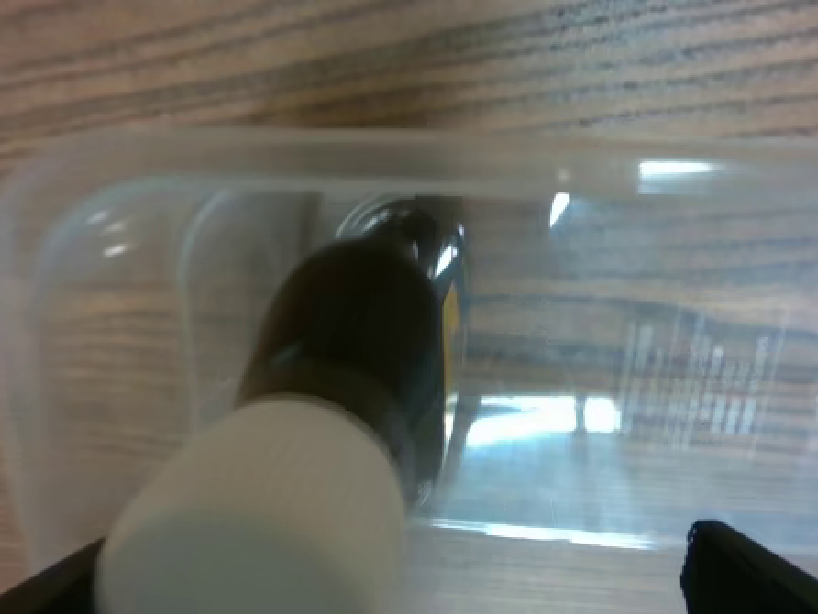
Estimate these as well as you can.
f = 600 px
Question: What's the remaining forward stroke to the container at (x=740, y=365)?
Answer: 0.07 m

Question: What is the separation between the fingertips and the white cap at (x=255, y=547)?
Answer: 0.04 m

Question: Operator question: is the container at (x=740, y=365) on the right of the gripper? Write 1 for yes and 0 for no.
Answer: 1

